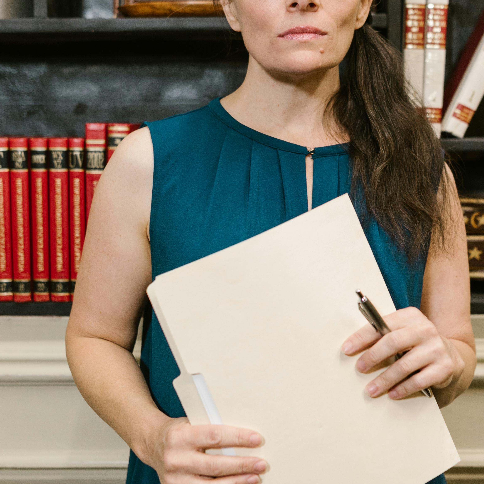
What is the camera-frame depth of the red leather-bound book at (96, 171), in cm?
128.1
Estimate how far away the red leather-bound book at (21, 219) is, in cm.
127.9
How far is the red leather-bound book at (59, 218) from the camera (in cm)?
128.0
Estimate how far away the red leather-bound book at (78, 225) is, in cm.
128.2
